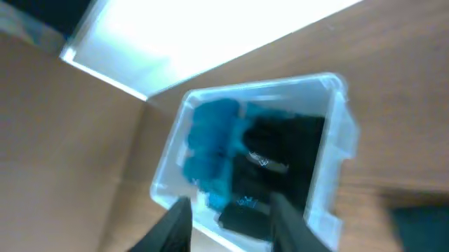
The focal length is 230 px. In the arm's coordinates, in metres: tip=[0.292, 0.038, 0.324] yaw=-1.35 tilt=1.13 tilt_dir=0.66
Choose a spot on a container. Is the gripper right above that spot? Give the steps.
Container: at (309, 94)
Where the gripper would land: (389, 243)
Gap right in the picture ≈ -0.027 m
Gap up in the picture ≈ 0.211 m
Picture right, in the arm's axes = (cos(yaw), sin(yaw)) = (cos(-1.35), sin(-1.35)) = (0.219, -0.976)
Picture up, in the arm's axes = (-sin(yaw), cos(yaw)) = (0.976, 0.219)
Move = gap right * picture right + gap up * picture up = -0.027 * (0.219, -0.976) + 0.211 * (0.976, 0.219) = (0.200, 0.073) m
New position = tip + move = (0.292, 0.038) + (0.200, 0.073) = (0.492, 0.111) m
Distance to move = sqrt(0.200^2 + 0.073^2) = 0.213 m
Lined up (within 0.02 m)? 0.213 >= 0.02, so no
